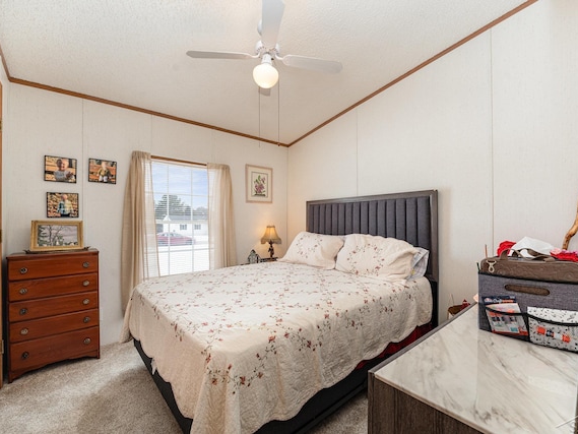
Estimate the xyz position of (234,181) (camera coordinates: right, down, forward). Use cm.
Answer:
(-79, -51, 389)

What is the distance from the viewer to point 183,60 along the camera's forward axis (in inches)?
94.7

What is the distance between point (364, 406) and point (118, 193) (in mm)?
3082

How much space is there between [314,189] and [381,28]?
2157 millimetres

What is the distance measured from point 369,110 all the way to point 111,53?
2627 millimetres

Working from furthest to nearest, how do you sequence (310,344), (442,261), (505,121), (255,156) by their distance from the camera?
(255,156), (442,261), (505,121), (310,344)

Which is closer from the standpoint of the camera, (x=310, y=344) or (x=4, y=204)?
(x=310, y=344)

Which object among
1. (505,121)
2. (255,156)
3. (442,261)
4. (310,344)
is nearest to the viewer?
(310,344)

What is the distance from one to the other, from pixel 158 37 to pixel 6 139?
1688mm

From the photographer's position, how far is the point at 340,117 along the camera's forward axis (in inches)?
142

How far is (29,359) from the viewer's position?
222 cm

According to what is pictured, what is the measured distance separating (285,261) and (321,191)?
116 centimetres

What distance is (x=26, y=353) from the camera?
2.21 meters

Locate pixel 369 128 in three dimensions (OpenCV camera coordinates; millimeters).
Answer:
(963, -1057, 3230)

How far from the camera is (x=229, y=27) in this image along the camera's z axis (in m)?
2.07

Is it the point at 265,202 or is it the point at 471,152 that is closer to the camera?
the point at 471,152

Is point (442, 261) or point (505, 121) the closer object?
point (505, 121)

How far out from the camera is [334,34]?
2.20 meters

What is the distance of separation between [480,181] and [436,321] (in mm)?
1348

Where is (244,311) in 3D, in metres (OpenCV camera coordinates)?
(-0.27, 0.57, 1.64)

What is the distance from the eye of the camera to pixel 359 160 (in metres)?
3.34

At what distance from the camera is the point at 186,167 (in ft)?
11.5

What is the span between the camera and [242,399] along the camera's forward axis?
121 cm
